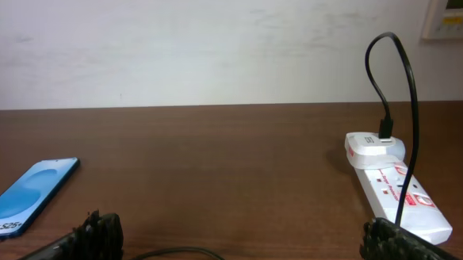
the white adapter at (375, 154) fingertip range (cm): 29
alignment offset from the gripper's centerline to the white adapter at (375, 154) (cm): right: 17, down: 9
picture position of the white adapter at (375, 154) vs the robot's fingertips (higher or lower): higher
